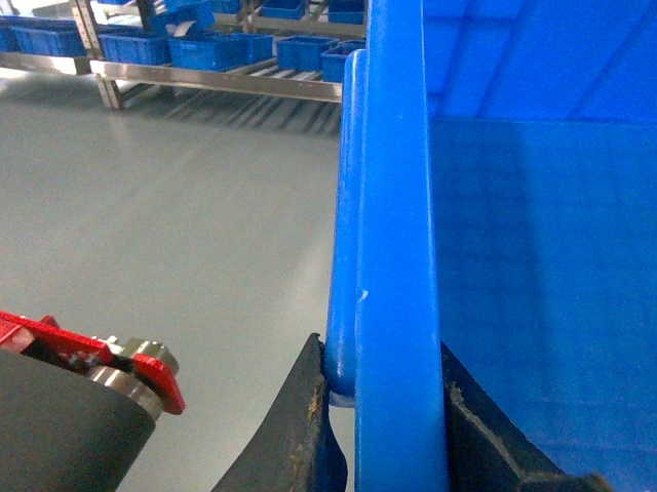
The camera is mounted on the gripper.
Point (x=30, y=407) and point (x=587, y=304): distance?
a. 4.6 inches b. 17.6 inches c. 9.0 inches d. 34.5 inches
b
Could you estimate how far point (x=587, y=304) is from the camera?
a. 9.7 inches b. 5.0 inches
a
From the camera's viewpoint, is point (x=638, y=144) closer in than point (x=383, y=322)?
a. Yes b. No
b
Identify the one closer to the camera: point (x=30, y=407) or point (x=534, y=286).
a. point (x=30, y=407) b. point (x=534, y=286)
b
How far into the scene is point (x=436, y=377), counting from the camera?
a. 2.9 inches b. 1.6 inches
a
What's the depth to point (x=475, y=182)?
a. 16.0 inches b. 10.8 inches
b
How distant is point (x=534, y=286) from point (x=475, y=182)?
a. 3.0 inches b. 1.7 inches
a
